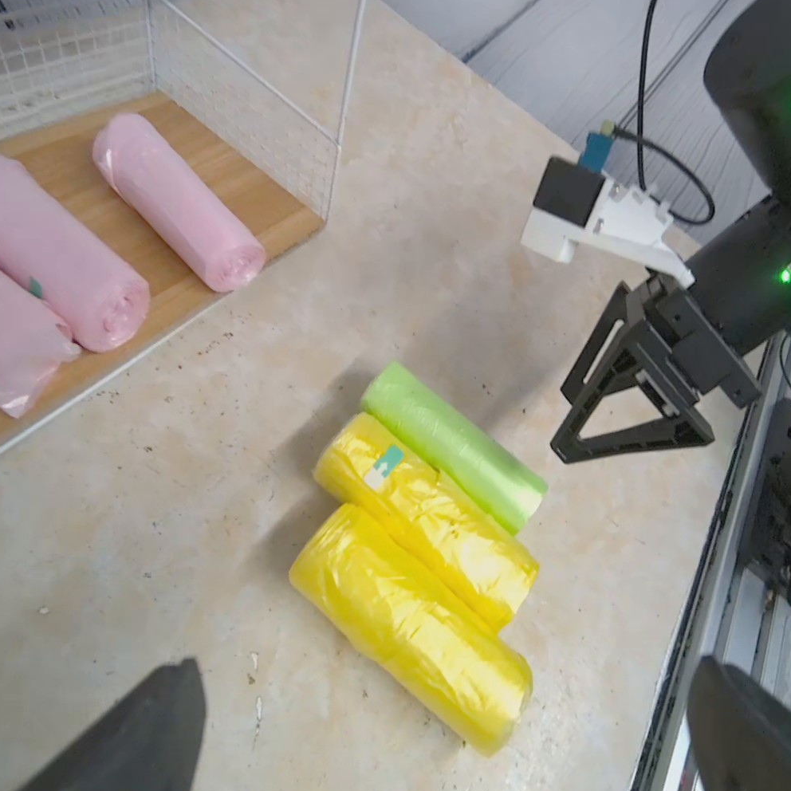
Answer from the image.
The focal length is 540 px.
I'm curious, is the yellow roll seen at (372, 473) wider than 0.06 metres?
no
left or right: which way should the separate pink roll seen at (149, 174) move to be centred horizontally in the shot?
right
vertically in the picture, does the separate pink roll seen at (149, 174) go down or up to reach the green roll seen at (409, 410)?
down
